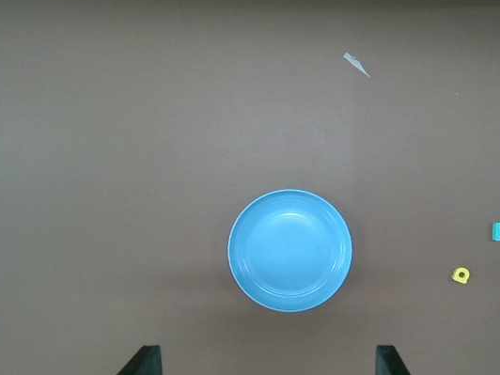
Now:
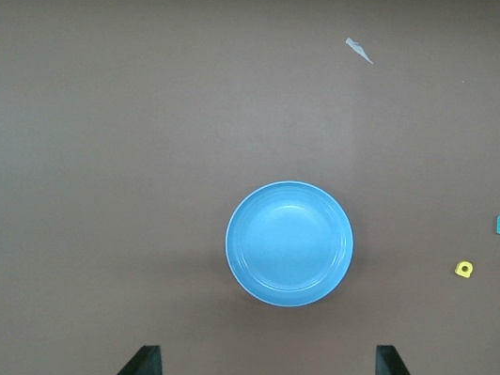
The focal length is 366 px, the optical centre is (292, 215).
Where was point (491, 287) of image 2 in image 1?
[487, 292]
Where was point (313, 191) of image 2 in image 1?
[313, 199]
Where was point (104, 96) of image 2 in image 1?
[112, 108]
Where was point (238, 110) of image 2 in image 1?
[240, 121]
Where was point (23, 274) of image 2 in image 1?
[30, 280]
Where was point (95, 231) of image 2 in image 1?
[101, 238]
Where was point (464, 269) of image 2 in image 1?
[461, 275]
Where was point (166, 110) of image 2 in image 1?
[172, 121]
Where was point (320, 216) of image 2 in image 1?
[320, 223]
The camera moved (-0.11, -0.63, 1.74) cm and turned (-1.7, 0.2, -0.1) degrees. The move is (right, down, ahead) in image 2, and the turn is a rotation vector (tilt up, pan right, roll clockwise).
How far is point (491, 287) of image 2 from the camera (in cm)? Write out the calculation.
In image 1: (487, 292)
Lens distortion: small
Corrected for the turn = (487, 292) rotated by (1.7, -0.2, 0.1) degrees = (484, 281)
Shift in x = 484 - 491 = -7 px, too small to triangulate
Depth ~ 60.5 cm
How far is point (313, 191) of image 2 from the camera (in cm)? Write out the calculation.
In image 1: (313, 199)
Lens distortion: small
Corrected for the turn = (313, 199) rotated by (1.7, -0.2, 0.1) degrees = (312, 188)
Shift in y = 188 - 191 = -3 px, too small to triangulate
Depth ~ 55.9 cm
